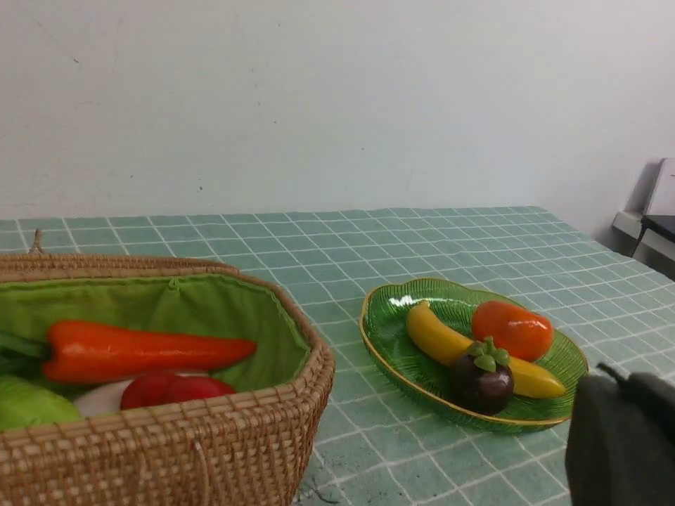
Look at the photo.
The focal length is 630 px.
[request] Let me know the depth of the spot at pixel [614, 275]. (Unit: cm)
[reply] 100.5
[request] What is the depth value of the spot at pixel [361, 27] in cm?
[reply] 83.9
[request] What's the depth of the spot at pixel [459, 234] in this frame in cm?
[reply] 102.3
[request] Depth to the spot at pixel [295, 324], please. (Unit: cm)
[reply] 44.5
